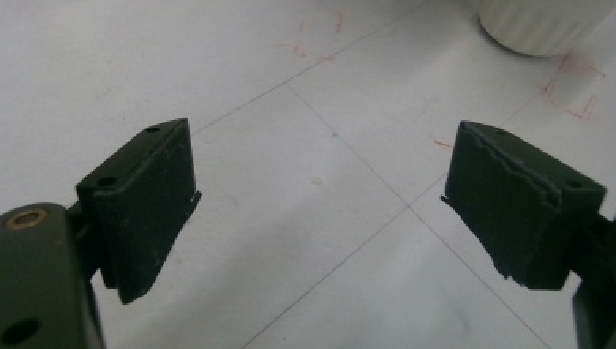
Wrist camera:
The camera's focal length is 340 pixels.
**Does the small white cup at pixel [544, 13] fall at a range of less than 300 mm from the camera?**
yes

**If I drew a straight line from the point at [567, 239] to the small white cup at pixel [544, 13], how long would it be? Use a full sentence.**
The estimated distance from the small white cup at pixel [544, 13] to the point at [567, 239] is 162 mm.

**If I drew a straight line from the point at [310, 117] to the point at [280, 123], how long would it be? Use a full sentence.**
Between the point at [310, 117] and the point at [280, 123], the distance is 16 mm.

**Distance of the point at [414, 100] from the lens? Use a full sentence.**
The camera's distance to the point at [414, 100] comes out to 189 mm.

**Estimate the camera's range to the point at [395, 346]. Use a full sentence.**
The point at [395, 346] lies at roughly 129 mm from the camera.

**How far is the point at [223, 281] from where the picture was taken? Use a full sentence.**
The range from the camera to the point at [223, 281] is 135 mm.

